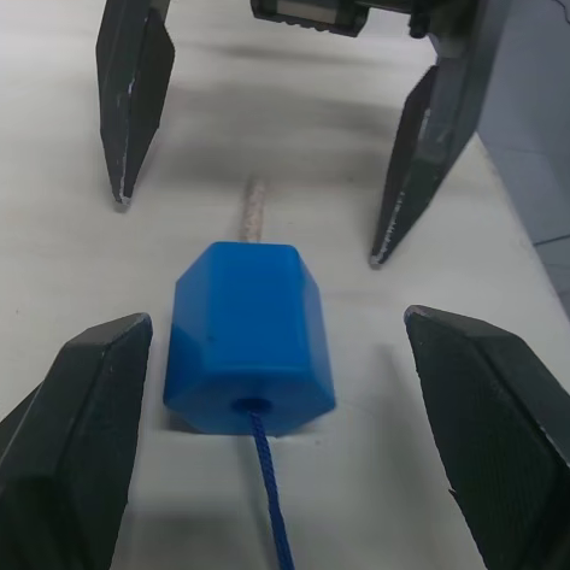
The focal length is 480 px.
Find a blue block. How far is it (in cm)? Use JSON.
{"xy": [250, 348], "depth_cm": 8.4}
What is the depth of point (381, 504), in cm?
9.4
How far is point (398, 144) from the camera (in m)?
0.13
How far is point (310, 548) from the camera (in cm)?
8.9
